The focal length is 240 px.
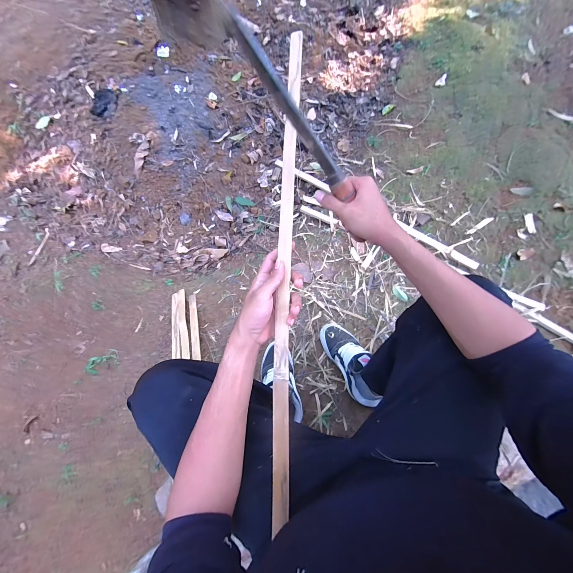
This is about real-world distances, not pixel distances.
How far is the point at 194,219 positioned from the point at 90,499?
1.04 m

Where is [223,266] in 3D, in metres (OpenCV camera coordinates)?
(-0.254, -0.080, 0.986)

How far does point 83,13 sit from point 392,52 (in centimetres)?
204.2

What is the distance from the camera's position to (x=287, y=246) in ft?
1.24

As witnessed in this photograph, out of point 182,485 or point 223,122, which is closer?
point 182,485

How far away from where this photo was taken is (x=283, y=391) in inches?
14.09

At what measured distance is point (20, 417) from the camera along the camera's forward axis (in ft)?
2.75

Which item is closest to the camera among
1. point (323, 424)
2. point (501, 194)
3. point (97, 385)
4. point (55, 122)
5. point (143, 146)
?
point (323, 424)

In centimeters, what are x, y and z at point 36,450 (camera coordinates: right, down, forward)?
(-83.1, 54.5, 81.0)

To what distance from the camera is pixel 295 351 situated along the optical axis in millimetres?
826

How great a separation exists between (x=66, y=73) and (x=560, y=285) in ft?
8.83

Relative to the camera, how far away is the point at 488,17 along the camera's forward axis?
53.66 inches

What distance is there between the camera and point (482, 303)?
329mm

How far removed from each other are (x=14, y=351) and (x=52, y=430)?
0.32 meters

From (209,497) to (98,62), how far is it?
2254 mm

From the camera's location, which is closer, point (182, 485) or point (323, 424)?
point (182, 485)

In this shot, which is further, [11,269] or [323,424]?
[11,269]

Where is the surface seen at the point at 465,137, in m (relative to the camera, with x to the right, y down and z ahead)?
(0.755, -0.628, 1.028)

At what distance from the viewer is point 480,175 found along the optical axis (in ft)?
3.19

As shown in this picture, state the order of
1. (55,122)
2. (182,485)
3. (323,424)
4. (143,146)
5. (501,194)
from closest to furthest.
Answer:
(182,485) → (323,424) → (501,194) → (143,146) → (55,122)

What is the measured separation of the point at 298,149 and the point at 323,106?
0.32 metres

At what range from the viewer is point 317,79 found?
124.5 cm

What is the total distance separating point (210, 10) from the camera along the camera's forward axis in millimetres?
1178
